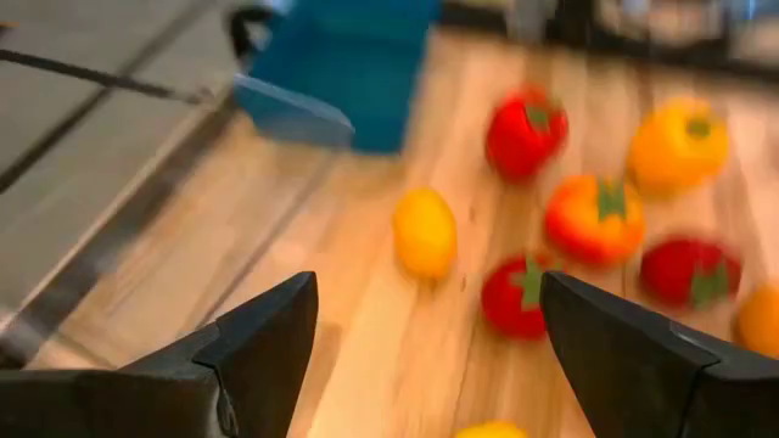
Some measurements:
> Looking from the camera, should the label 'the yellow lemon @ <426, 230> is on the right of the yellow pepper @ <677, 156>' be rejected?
yes
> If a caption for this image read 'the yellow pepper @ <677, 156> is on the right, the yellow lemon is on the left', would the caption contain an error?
no
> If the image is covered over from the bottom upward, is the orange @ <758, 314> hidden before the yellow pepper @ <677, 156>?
yes
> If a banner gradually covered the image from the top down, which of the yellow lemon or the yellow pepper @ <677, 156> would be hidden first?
the yellow pepper
